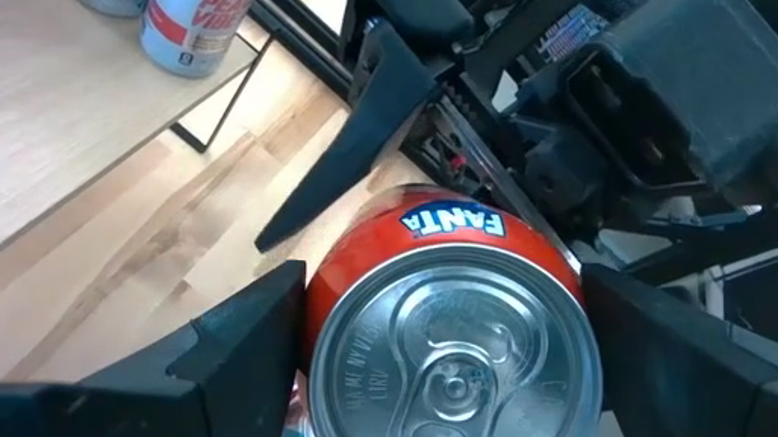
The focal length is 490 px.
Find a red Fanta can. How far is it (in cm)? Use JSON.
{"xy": [442, 339], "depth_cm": 8.9}
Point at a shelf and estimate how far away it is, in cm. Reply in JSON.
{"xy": [17, 103], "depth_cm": 27.4}
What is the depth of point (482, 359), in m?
0.088
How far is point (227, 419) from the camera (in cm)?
6.9
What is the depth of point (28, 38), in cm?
29.4
